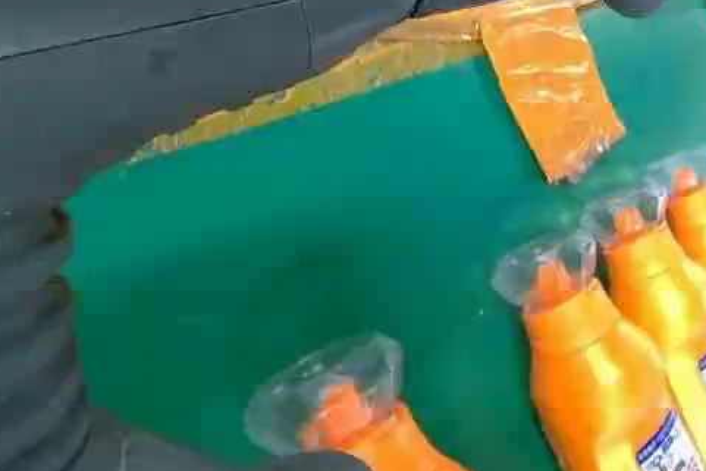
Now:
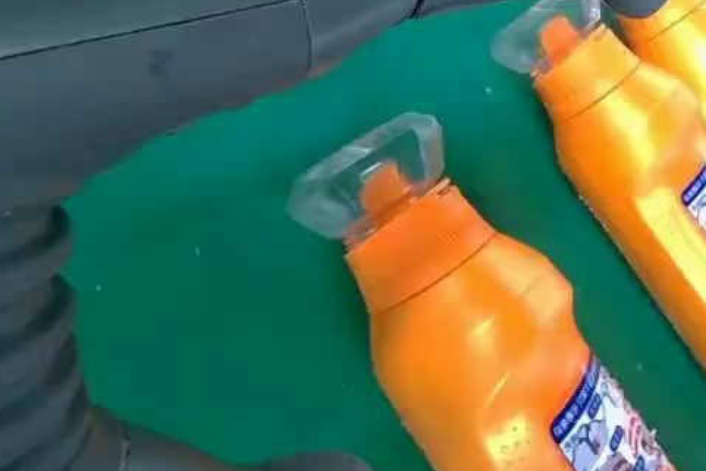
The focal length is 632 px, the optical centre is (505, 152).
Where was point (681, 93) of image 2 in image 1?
[652, 353]
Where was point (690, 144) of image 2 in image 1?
[654, 406]
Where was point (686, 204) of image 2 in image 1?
[640, 463]
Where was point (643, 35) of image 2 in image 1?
[624, 281]
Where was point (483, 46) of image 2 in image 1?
[483, 271]
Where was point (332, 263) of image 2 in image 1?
out of view
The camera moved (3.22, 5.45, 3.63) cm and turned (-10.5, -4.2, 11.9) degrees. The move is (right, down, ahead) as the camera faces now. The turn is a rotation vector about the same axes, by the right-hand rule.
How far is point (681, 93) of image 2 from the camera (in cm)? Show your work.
In image 1: (652, 353)
Lens distortion: small
With the camera's turn undone = (652, 353) rotated by (10.5, 4.2, -11.9) degrees = (722, 197)
Disparity in y = 197 - 93 = 104 px
Pixels from centre = 197 - 152 = 45 px
Depth = (focal length · move down - pixels from centre · move ahead) / disparity = (632 · 5.45 - 45 · 3.63) / 104 = (3444.4 - 163.35) / 104 = 3281.05 / 104 = 31.5 cm
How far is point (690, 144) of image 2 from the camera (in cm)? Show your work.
In image 1: (654, 406)
Lens distortion: small
With the camera's turn undone = (654, 406) rotated by (10.5, 4.2, -11.9) degrees = (731, 245)
Disparity in y = 245 - 144 = 101 px
Pixels from centre = 245 - 152 = 93 px
Depth = (focal length · move down - pixels from centre · move ahead) / disparity = (632 · 5.45 - 93 · 3.63) / 101 = (3444.4 - 337.59) / 101 = 3106.81 / 101 = 30.8 cm
